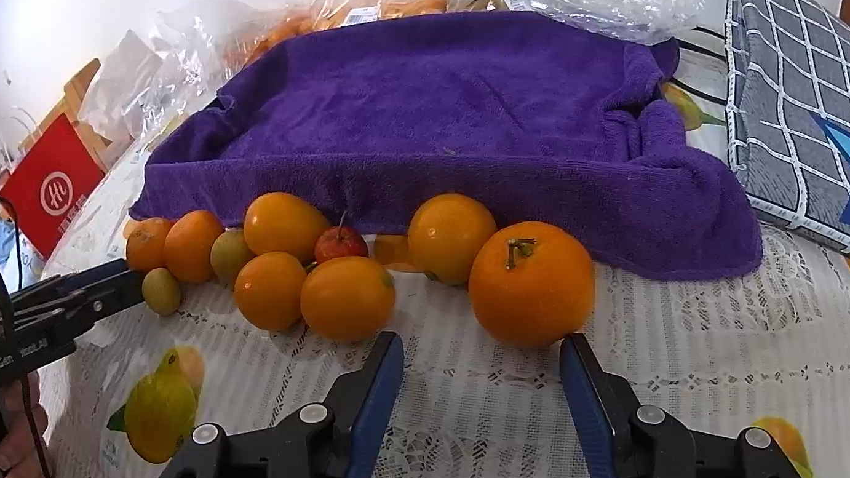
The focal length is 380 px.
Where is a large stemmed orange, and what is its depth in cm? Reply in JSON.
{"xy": [531, 283], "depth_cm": 10.9}
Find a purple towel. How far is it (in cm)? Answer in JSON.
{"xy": [450, 122], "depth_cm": 21.9}
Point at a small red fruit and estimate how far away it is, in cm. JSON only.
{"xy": [341, 246], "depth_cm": 14.7}
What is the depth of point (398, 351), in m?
0.11
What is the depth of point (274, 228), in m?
0.14
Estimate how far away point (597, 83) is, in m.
0.23
